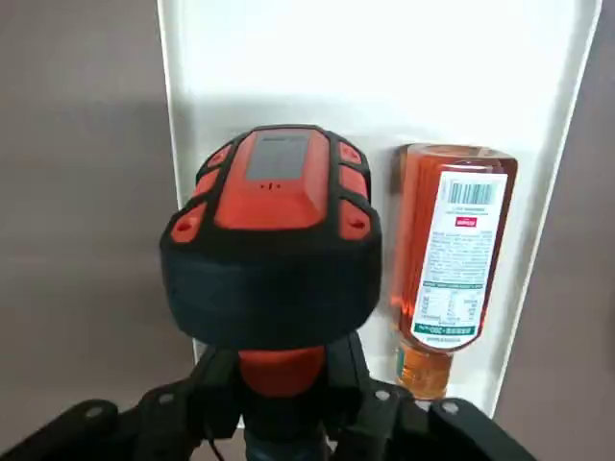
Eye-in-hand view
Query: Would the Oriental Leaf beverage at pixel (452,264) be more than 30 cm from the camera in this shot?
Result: no
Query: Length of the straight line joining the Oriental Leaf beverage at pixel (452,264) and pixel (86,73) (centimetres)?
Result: Just about 27.5 cm.
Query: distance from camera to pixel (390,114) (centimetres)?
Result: I'd say 25.3 cm.
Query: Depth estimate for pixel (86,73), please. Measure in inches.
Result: 10.0 in or so.
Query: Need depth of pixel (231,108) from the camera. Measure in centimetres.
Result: Depth: 25.7 cm.
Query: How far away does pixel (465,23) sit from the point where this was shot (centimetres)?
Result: Roughly 23.1 cm.
